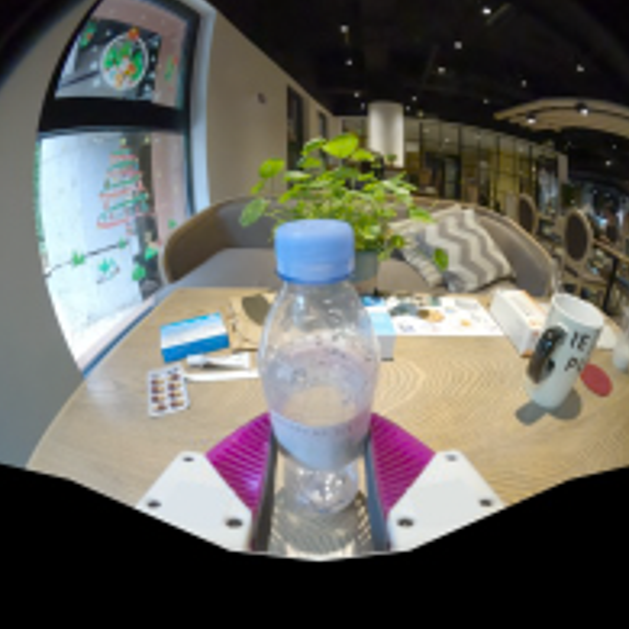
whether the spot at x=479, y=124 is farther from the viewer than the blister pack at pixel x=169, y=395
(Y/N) Y.
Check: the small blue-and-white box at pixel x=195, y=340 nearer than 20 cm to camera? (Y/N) N.
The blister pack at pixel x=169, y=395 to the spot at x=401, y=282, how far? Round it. Best guess: 104 cm.
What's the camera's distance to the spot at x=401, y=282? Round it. I'd say 116 cm.
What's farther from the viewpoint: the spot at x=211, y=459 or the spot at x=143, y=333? The spot at x=143, y=333 is the farther one.
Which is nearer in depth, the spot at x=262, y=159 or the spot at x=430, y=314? The spot at x=430, y=314, I think.
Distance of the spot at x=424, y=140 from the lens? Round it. 481 cm or so.
